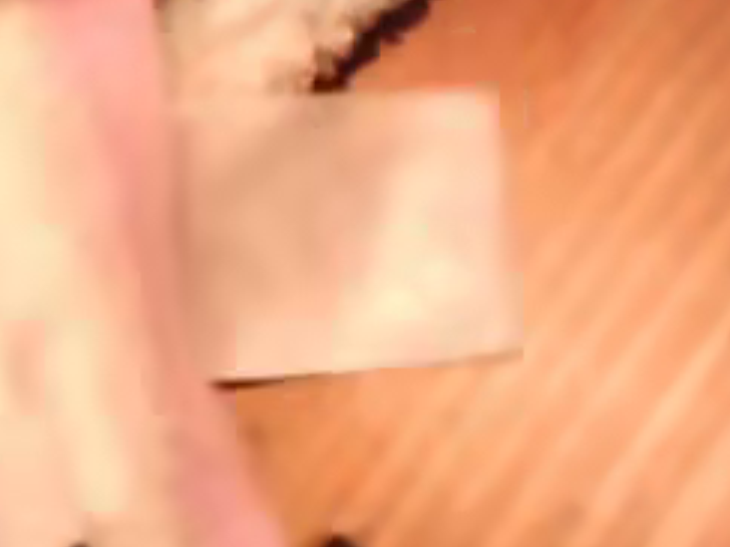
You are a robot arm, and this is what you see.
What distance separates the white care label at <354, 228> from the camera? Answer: approx. 0.14 m
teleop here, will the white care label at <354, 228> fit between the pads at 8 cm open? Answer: yes
